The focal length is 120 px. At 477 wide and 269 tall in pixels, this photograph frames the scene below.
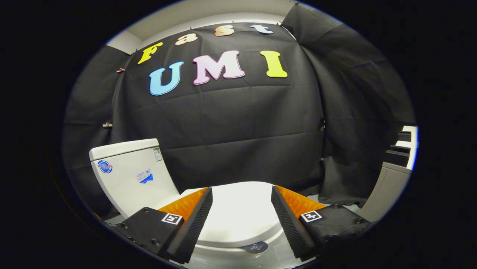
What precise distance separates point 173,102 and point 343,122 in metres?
1.153

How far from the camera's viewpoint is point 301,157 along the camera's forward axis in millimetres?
776

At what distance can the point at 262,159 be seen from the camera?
0.755 meters

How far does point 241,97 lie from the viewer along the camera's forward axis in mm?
703

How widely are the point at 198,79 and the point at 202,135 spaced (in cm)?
42.3

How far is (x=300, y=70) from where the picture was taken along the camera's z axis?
2.309 feet

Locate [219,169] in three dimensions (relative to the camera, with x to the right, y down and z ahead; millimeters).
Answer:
(-141, 243, 740)

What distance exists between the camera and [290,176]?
0.788m

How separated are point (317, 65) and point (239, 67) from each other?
2.104 feet

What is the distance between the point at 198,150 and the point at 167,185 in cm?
33.0

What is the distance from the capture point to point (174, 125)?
0.690 metres

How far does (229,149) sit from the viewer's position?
73.2cm

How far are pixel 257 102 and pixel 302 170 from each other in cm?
64.3

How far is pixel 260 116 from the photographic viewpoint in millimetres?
726

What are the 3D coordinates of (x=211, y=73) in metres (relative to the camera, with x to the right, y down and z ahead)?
(-0.205, -0.469, 0.670)

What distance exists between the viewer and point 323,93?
68.9 centimetres

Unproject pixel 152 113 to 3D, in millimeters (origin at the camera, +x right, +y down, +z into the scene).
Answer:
(-632, -184, 664)

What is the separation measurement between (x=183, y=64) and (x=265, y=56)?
610 millimetres
